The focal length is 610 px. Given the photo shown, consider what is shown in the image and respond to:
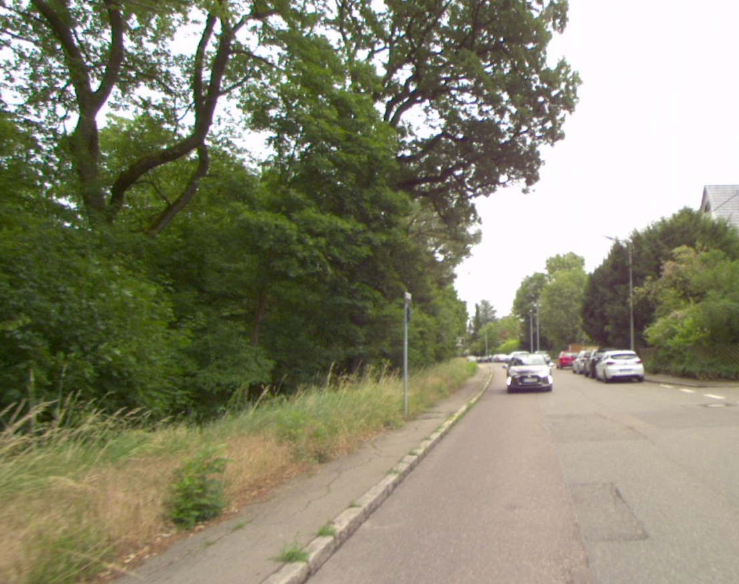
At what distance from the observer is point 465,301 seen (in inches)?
2606

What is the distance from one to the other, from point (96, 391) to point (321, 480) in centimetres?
495

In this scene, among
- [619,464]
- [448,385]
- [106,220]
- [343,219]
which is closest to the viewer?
[619,464]

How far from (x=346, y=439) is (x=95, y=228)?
13.7 metres

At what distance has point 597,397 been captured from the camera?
18036mm

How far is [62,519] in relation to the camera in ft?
16.1

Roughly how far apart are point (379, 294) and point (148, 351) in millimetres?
8303

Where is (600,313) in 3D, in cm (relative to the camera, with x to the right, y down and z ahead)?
(1547, 137, 3811)

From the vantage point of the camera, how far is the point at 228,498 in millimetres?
6400

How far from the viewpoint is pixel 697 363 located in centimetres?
2243

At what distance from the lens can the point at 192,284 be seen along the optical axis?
2707cm

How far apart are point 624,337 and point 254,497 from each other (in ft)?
109

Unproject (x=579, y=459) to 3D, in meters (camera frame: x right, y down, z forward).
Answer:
(3.13, 2.47, 8.37)

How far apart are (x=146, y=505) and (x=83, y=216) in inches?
653

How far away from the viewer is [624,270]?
3631 centimetres

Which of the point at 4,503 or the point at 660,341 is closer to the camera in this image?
the point at 4,503

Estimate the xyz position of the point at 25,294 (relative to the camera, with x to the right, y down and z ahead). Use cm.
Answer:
(-490, 13, 1077)

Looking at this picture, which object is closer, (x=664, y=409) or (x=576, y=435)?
(x=576, y=435)

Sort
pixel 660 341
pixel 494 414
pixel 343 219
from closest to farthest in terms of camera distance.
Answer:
pixel 494 414 → pixel 343 219 → pixel 660 341

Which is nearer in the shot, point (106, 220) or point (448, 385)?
point (106, 220)

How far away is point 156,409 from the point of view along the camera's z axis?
12430 millimetres

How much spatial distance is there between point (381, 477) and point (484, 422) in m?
6.39

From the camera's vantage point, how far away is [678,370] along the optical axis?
2400cm
